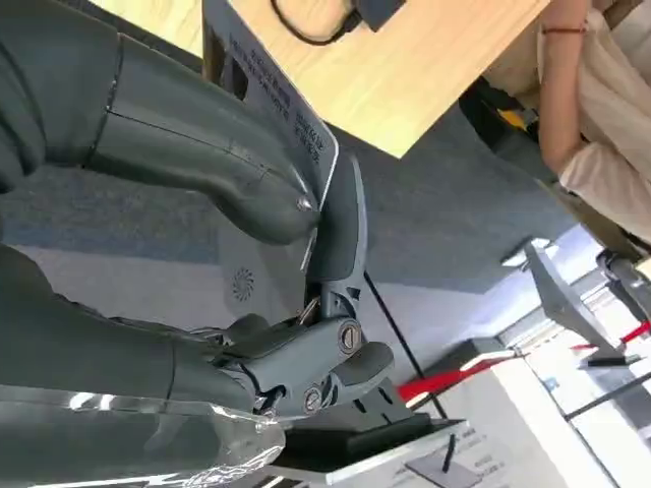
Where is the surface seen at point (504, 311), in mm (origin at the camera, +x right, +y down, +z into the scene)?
(1836, 699, 4616)

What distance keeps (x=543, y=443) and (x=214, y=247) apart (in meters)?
3.94

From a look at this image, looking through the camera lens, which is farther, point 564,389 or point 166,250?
point 564,389

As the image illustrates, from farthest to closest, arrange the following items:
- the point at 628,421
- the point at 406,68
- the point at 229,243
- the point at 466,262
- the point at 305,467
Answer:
1. the point at 628,421
2. the point at 466,262
3. the point at 229,243
4. the point at 305,467
5. the point at 406,68

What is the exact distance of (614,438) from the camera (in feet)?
15.55

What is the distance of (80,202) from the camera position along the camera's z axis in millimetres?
1343

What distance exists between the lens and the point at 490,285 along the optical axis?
3.74 metres

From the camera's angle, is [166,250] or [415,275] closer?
[166,250]

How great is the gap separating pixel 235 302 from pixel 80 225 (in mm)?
643

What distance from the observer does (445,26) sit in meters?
0.48

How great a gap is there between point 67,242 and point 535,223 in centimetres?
285.9

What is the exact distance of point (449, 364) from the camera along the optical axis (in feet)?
16.34

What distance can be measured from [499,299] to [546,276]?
1.08 m

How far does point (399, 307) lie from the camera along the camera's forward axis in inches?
127.19

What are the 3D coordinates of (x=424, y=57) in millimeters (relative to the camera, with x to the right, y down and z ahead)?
(111, -209, 499)

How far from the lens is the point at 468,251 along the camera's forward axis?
2.99 metres

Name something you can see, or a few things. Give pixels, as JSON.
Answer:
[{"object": "card", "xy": [275, 85]}]

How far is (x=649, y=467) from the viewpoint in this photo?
4.54 m
